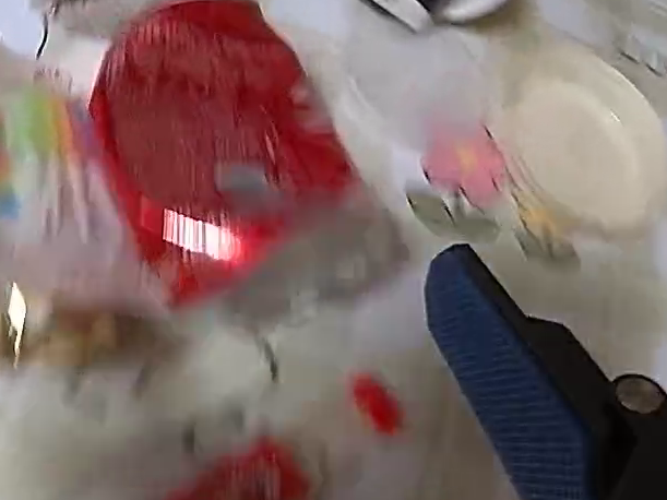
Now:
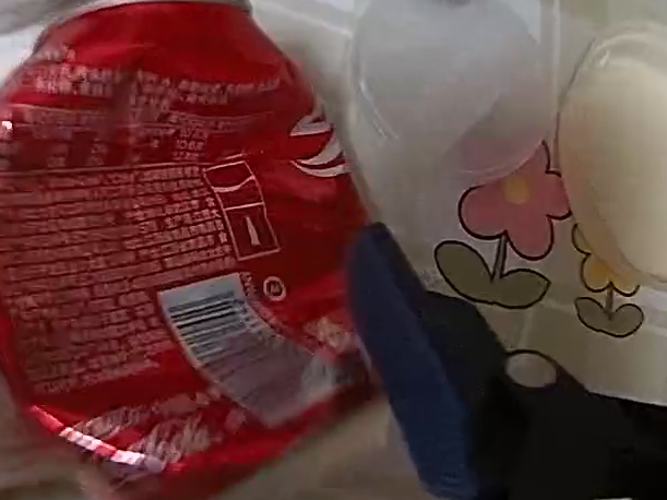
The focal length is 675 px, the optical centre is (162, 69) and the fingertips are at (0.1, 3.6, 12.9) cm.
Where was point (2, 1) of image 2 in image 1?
[106, 14]
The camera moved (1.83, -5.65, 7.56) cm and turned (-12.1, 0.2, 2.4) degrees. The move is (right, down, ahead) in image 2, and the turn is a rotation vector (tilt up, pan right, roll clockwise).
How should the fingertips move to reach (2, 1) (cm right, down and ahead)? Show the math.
Match in image 1: (106, 14)
Lens distortion: small
With the camera's turn undone = (106, 14) rotated by (12.1, -0.2, -2.4) degrees = (96, -132)
Shift in y = -132 - 1 = -133 px
Pixels from centre = -132 - 69 = -201 px
Depth = (focal length × move down - pixels from centre × move ahead) / shift = (675 × (-5.65) - (-201) × 7.56) / (-133) = (-3813.75 - (-1519.56)) / (-133) = -2294.19 / (-133) = 17.2 cm
Right of the camera = (x - centre x) × depth / focal length = (2 - 162) × 17.2 / 675 = -4.1 cm
Down from the camera = (y - centre y) × depth / focal length = (1 - 69) × 17.2 / 675 = -1.7 cm
Offset = (right, down, depth) - fingertips = (-4.1, -1.7, 17.2) - (0.1, 3.6, 12.9) = (-4.2, -5.3, 4.3) cm
Would the fingertips close on that exact spot? no
